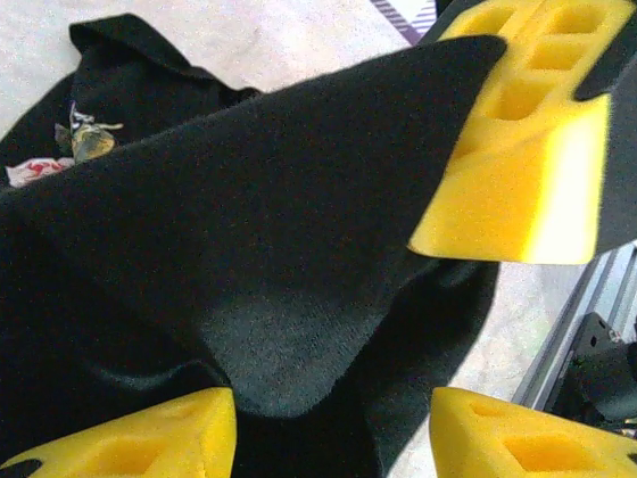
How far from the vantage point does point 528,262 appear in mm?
86

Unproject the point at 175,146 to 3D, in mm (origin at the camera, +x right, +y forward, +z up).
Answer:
(-25, 78, 16)

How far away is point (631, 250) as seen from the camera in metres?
0.627

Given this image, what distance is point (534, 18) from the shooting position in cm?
9.2

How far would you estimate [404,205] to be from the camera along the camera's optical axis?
0.081m

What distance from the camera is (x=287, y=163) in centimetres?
7.9

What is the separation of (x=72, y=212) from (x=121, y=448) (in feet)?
0.131

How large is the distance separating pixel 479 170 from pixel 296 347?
49 mm

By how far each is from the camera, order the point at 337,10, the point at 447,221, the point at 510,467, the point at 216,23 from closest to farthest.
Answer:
the point at 510,467
the point at 447,221
the point at 216,23
the point at 337,10

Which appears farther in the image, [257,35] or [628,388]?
[257,35]

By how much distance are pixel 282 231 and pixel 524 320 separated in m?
0.438

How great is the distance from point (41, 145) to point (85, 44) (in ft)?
0.389

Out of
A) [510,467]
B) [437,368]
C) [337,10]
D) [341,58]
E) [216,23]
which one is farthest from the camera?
[337,10]

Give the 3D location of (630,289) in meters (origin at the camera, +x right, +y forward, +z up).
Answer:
(0.412, 0.573, -0.067)

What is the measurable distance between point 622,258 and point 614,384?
29.1 centimetres

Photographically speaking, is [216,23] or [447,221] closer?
[447,221]

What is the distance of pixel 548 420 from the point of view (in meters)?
0.072

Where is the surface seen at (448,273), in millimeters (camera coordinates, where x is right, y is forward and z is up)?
(31, 107, -8)

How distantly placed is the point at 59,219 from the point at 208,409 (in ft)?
0.137

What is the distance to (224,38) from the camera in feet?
1.536

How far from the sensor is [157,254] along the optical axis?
0.263 ft

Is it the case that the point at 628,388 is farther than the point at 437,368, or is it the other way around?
the point at 628,388

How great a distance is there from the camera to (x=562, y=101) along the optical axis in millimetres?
75
